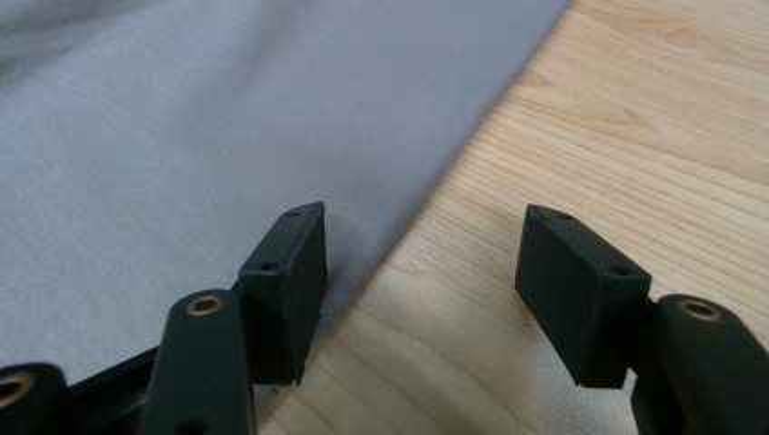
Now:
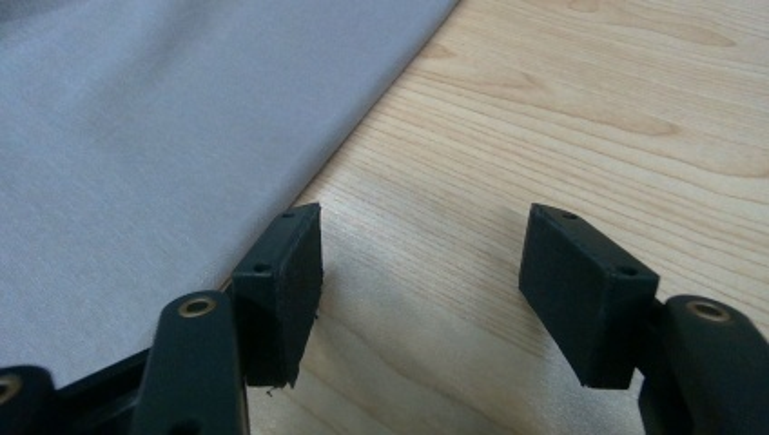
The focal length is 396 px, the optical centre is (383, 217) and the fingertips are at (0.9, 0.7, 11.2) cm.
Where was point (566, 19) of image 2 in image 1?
[665, 53]
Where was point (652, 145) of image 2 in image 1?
[767, 196]
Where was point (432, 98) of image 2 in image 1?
[533, 129]
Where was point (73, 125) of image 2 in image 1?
[166, 132]
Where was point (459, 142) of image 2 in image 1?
[566, 178]
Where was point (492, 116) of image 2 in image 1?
[598, 153]
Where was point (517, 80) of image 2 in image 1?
[620, 116]
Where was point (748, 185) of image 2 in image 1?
out of view
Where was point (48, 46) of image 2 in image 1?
[135, 46]
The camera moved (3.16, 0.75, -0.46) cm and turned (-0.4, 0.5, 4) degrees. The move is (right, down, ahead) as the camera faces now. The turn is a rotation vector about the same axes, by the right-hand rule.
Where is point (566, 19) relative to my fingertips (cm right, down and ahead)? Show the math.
Same point in image 1: (665, 53)
Lens distortion: small
With the camera's turn undone = (665, 53) rotated by (0.4, -0.5, -4) degrees = (649, 32)
Parallax in x = 649 - 566 = 83 px
Pixels from centre = 649 - 383 = 266 px
Depth = (focal length * move right - pixels from centre * move ahead) / parallax = (396 * 3.16 - 266 * (-0.46)) / 83 = (1251.36 - (-122.36)) / 83 = 1373.72 / 83 = 16.6 cm
Right of the camera ~ 7.7 cm
Down from the camera ~ -8.5 cm
Offset = (right, down, depth) - fingertips = (7.7, -8.5, 16.6) - (0.9, 0.7, 11.2) = (6.8, -9.2, 5.4) cm
Is that point where the fingertips would close? no
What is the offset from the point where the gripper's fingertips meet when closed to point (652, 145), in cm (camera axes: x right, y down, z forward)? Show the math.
Same point in image 1: (767, 196)
Lens distortion: small
With the camera's turn undone = (767, 196) rotated by (0.4, -0.5, -4) degrees = (758, 167)
Parallax in x = 758 - 652 = 106 px
Pixels from centre = 758 - 383 = 375 px
Depth = (focal length * move right - pixels from centre * move ahead) / parallax = (396 * 3.16 - 375 * (-0.46)) / 106 = (1251.36 - (-172.5)) / 106 = 1423.86 / 106 = 13.4 cm
Right of the camera = (x - centre x) * depth / focal length = (652 - 383) * 13.4 / 396 = 9.1 cm
Down from the camera = (y - centre y) * depth / focal length = (145 - 217) * 13.4 / 396 = -2.4 cm
Offset = (right, down, depth) - fingertips = (9.1, -2.4, 13.4) - (0.9, 0.7, 11.2) = (8.2, -3.1, 2.2) cm
Is that point where the fingertips would close? no
